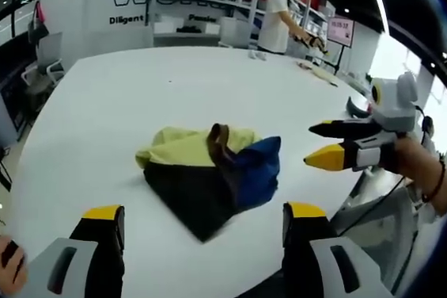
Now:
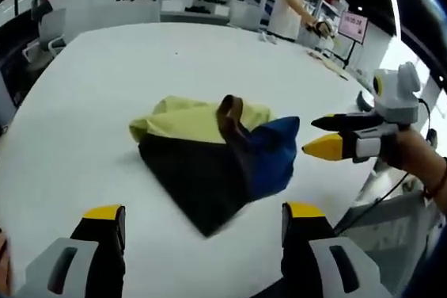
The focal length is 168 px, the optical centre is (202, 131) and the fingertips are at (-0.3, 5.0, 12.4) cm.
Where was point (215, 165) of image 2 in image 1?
[206, 185]
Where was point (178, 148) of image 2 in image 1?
[176, 173]
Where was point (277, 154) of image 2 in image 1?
[260, 171]
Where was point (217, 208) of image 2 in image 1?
[209, 219]
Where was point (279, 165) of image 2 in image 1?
[263, 180]
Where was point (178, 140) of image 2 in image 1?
[175, 166]
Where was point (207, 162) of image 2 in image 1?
[200, 183]
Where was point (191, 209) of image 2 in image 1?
[189, 221]
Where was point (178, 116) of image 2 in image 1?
[174, 146]
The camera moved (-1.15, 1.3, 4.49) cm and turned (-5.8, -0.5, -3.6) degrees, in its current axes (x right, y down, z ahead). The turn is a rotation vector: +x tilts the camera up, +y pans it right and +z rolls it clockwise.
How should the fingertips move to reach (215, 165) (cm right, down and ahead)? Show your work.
In image 1: (206, 185)
Lens distortion: small
With the camera's turn undone = (206, 185) rotated by (5.8, 0.5, 3.6) degrees = (205, 167)
Shift in x = 205 - 215 = -10 px
Pixels from centre = 205 - 202 = 3 px
Depth = (focal length · move right - pixels from centre · move ahead) / shift = (168 · (-1.15) - 3 · 4.49) / (-10) = (-193.2 - 13.47) / (-10) = -206.67 / (-10) = 20.7 cm
Right of the camera = (x - centre x) · depth / focal length = (215 - 202) · 20.7 / 168 = 1.6 cm
Down from the camera = (y - centre y) · depth / focal length = (165 - 131) · 20.7 / 168 = 4.2 cm
From the fingertips = (right, down, depth) - fingertips = (1.6, 4.2, 20.7) - (-0.3, 5.0, 12.4) = (1.9, -0.8, 8.3) cm
Would closing now pinch that exact spot? no
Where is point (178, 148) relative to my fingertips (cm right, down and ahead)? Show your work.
In image 1: (176, 173)
Lens distortion: small
With the camera's turn undone = (176, 173) rotated by (5.8, 0.5, 3.6) degrees = (176, 154)
Shift in y = 154 - 148 = 6 px, too small to triangulate
Depth ≈ 20.2 cm
Right of the camera = (x - centre x) · depth / focal length = (178 - 202) · 20.2 / 168 = -2.9 cm
Down from the camera = (y - centre y) · depth / focal length = (148 - 131) · 20.2 / 168 = 2.0 cm
From the fingertips = (right, down, depth) - fingertips = (-2.9, 2.0, 20.2) - (-0.3, 5.0, 12.4) = (-2.6, -3.0, 7.8) cm
Would closing now pinch that exact spot? no
